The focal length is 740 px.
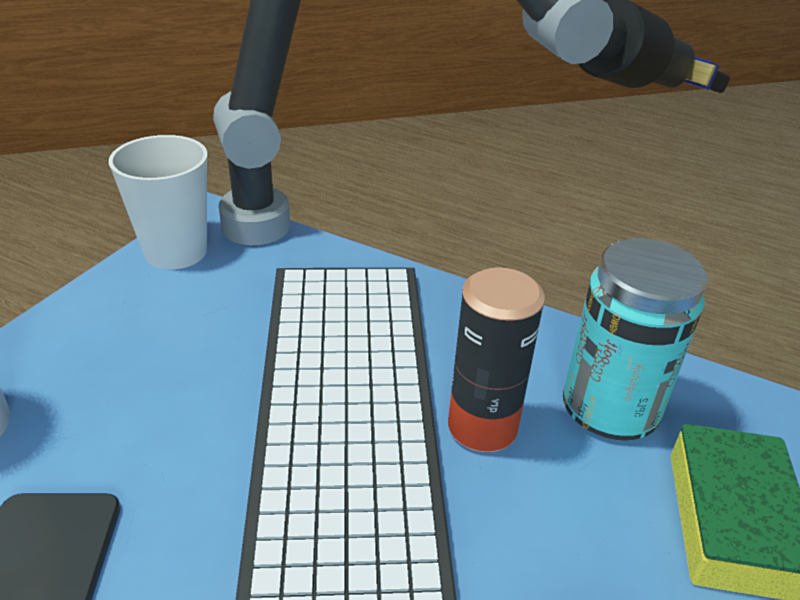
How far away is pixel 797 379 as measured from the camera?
1807 millimetres

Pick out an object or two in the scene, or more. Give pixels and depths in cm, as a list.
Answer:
- can (493, 357): 48.0 cm
- jar (633, 337): 48.9 cm

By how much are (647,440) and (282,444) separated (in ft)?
0.891

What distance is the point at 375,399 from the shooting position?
0.556 m

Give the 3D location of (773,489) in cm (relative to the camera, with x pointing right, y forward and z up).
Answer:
(24.3, 48.1, -12.3)

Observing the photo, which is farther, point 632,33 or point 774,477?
point 632,33

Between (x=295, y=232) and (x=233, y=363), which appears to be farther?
(x=295, y=232)

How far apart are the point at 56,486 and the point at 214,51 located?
229.3 cm

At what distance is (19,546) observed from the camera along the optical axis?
0.459 m

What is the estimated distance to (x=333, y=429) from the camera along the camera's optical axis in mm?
532

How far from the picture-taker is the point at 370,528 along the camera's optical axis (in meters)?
0.468

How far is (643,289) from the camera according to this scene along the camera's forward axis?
0.475 metres

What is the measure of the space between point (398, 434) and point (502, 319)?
130 millimetres

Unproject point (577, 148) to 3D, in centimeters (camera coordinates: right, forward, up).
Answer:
(65.9, 274.5, 56.2)

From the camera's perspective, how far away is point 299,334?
2.020 ft

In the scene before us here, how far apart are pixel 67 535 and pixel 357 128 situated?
247.5cm

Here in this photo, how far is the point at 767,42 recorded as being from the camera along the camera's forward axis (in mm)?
3189

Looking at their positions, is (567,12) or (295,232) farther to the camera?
(295,232)
